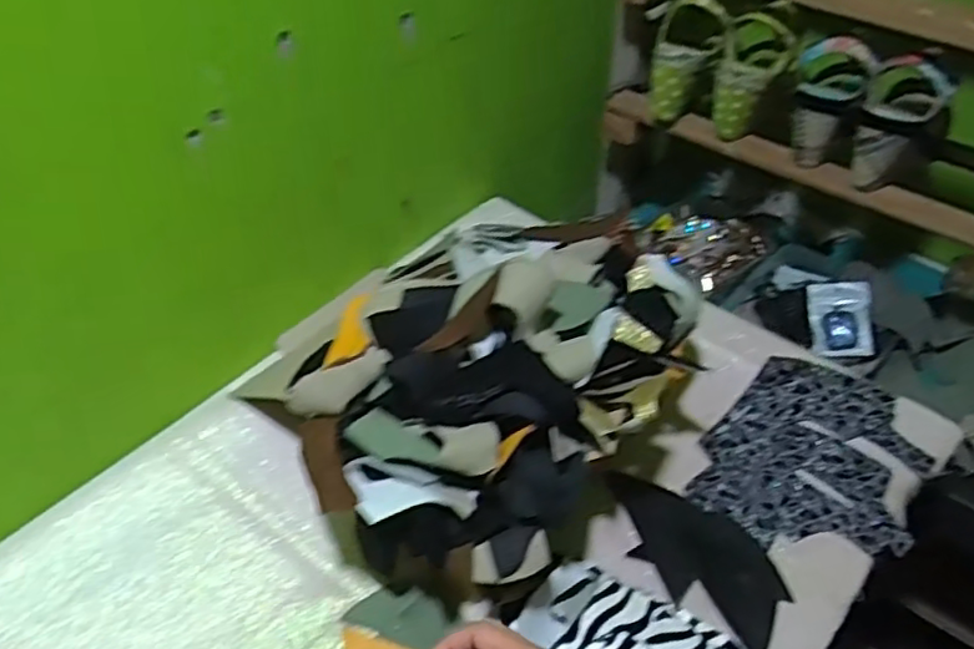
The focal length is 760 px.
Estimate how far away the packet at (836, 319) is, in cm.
96.5
